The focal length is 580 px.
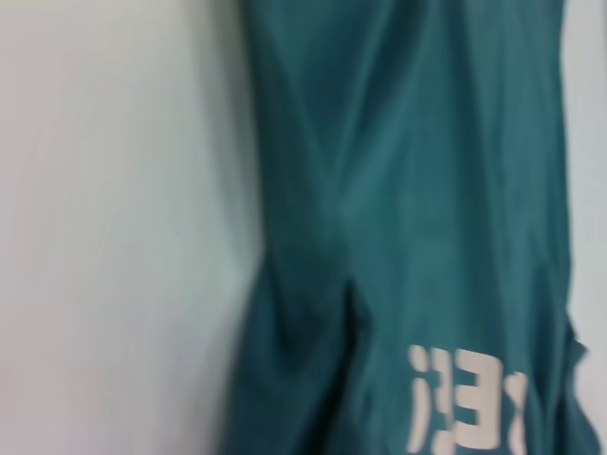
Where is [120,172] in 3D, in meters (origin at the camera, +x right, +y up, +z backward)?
(-0.051, 0.017, -0.167)

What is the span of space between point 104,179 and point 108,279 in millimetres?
28

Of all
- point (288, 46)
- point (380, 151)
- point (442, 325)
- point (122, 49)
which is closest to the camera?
point (122, 49)

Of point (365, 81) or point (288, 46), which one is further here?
point (365, 81)

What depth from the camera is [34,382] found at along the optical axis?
14.2 centimetres

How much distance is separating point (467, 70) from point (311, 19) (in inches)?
6.41

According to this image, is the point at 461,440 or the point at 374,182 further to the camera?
the point at 461,440

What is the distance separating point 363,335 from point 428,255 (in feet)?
0.41

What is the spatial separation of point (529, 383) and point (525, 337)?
46mm

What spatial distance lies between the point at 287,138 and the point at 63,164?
0.08 meters

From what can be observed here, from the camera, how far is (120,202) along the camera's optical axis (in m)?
0.17

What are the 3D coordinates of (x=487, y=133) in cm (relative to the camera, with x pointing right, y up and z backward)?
(12.2, 6.3, -37.5)

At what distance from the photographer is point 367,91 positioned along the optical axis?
0.899ft

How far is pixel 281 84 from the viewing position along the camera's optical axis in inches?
7.95

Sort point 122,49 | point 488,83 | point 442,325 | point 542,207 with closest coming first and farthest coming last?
point 122,49, point 442,325, point 488,83, point 542,207

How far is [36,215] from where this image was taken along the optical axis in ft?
0.48

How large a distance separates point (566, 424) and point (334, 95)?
34.9 centimetres

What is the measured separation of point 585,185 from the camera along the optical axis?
681 mm

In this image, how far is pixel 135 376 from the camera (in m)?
0.17

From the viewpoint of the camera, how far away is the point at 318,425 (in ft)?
0.63

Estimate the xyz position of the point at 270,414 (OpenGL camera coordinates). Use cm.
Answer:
(-0.9, -5.9, -18.6)

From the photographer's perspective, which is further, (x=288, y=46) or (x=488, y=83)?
(x=488, y=83)

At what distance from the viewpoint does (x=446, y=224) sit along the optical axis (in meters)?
0.34
